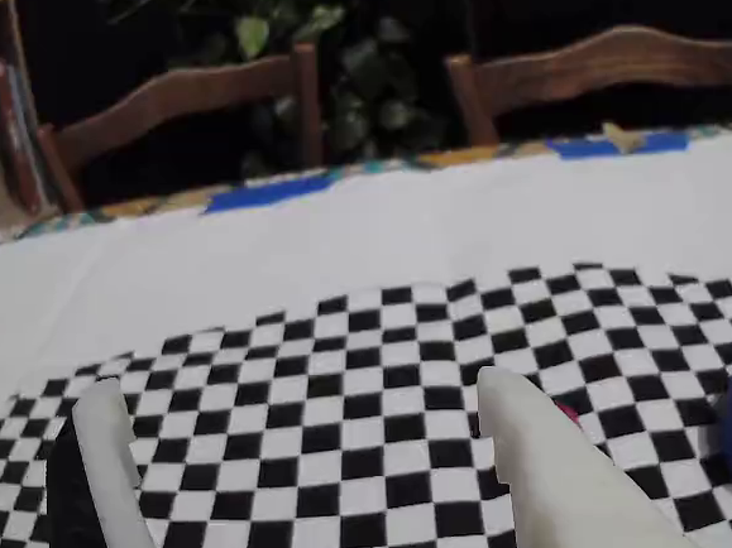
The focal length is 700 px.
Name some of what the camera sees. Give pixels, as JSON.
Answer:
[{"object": "ball", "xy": [567, 412]}]

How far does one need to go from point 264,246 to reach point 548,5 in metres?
0.753

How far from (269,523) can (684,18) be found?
107.0 centimetres

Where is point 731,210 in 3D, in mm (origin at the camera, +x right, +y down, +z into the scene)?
(275, -48, 461)

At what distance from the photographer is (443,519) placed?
26.9 cm

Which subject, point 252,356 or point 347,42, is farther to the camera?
point 347,42

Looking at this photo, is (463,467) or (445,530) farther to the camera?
(463,467)

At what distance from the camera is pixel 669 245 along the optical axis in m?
0.430

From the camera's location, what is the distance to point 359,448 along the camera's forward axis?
1.036 ft

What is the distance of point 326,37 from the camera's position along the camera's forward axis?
0.986m

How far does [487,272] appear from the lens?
0.435 m

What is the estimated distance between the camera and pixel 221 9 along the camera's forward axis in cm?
94.6

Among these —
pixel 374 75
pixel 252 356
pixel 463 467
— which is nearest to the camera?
pixel 463 467

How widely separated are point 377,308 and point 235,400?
0.355 feet

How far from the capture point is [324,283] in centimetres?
45.9

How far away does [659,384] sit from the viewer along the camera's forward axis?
1.027 ft

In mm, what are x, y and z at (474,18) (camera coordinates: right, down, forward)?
(171, -416, 1052)

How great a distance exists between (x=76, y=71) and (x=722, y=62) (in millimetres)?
1040
